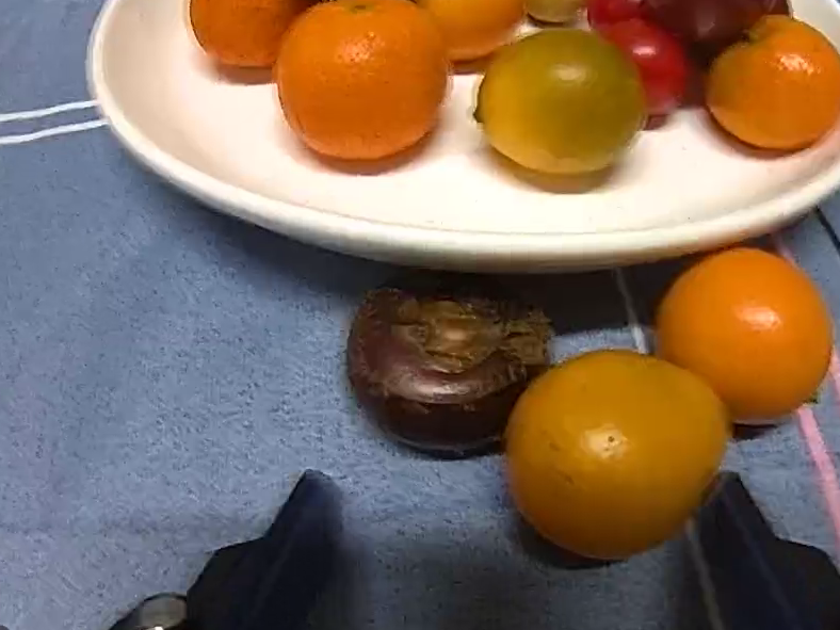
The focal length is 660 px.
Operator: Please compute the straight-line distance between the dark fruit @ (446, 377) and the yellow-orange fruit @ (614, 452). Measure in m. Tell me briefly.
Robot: The dark fruit @ (446, 377) and the yellow-orange fruit @ (614, 452) are 0.034 meters apart.
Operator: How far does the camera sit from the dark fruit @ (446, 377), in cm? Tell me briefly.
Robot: The dark fruit @ (446, 377) has a depth from the camera of 11.7 centimeters.
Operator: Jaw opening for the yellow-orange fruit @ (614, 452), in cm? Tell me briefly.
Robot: A gripper closing on the yellow-orange fruit @ (614, 452) needs an opening of about 3.6 centimeters.
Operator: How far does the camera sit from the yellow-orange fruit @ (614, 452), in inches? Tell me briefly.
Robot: From the viewpoint of this photo, the yellow-orange fruit @ (614, 452) is 4.0 inches away.
